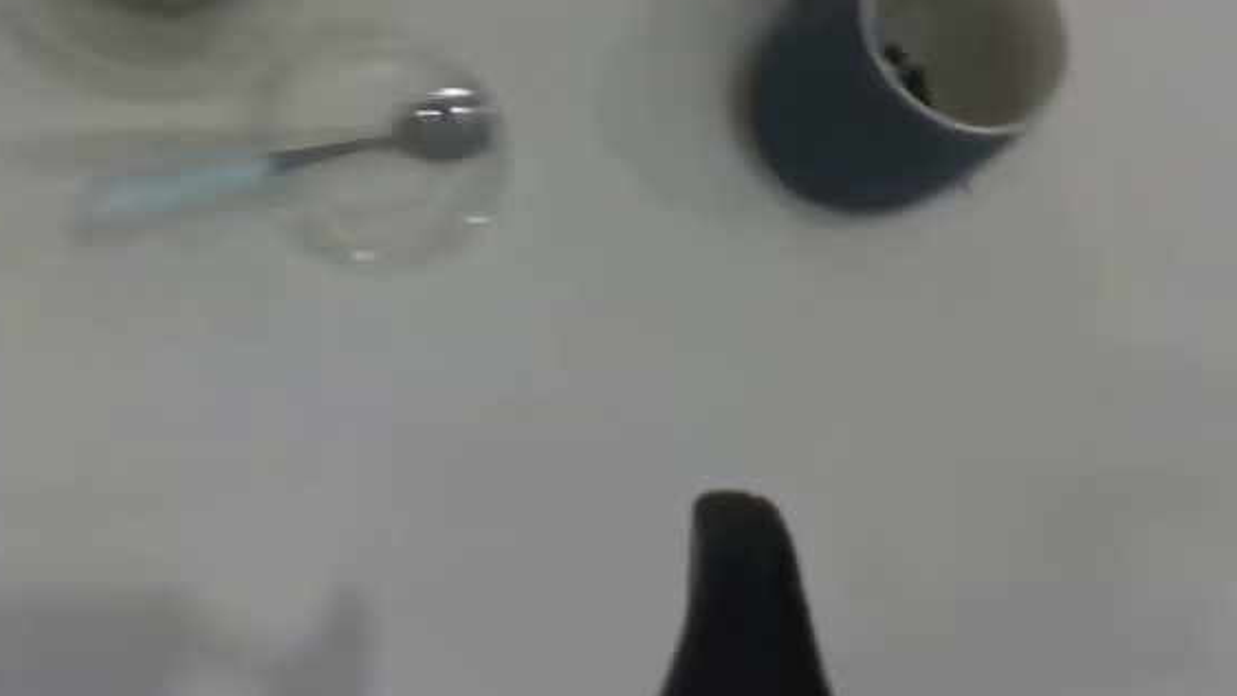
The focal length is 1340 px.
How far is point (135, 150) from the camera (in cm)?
45.4
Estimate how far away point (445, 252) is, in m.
0.475
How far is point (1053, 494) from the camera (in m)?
0.520
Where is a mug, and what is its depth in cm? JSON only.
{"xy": [912, 60], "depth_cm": 50.9}
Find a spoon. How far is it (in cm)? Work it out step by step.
Position in the image: (447, 126)
Edge pixels: (85, 215), (492, 113)
Apparent size = √((492 − 85)² + (215 − 113)²) = 420 px
True size ≈ 14.6 cm
Distance = focal length × true size ÷ apparent size = 1340 × 14.6 ÷ 420 = 46.6 cm
